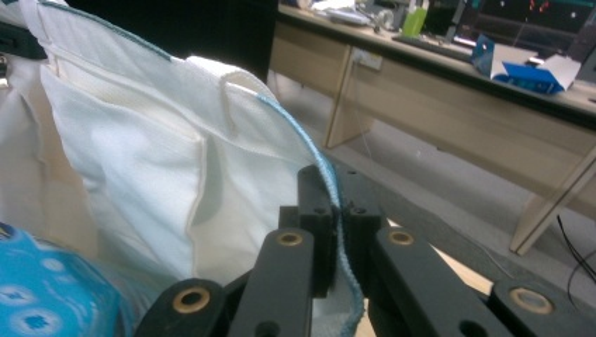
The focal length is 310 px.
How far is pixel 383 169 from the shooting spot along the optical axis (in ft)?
6.574

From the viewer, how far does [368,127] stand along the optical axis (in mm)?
2394

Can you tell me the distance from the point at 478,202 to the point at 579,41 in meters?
0.955

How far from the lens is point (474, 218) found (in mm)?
1749

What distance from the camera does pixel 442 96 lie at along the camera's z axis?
1.510 metres

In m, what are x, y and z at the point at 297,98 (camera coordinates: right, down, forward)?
(-0.002, -0.613, 2.712)

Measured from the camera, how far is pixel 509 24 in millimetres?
1583

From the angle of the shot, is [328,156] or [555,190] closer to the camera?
[555,190]

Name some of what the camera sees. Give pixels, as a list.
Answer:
- blue patterned packet [42,295]

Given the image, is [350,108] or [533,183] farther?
[350,108]

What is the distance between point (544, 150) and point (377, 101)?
2.667ft

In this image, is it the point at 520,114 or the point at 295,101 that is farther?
the point at 295,101

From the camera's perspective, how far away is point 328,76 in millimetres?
1877

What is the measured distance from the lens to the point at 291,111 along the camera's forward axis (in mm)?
2480

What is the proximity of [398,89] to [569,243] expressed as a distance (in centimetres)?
129.0

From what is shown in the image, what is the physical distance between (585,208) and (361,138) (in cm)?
131.0

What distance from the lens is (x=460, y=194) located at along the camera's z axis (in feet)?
6.325

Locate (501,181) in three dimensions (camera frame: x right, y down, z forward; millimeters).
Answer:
(1446, 98, 2156)
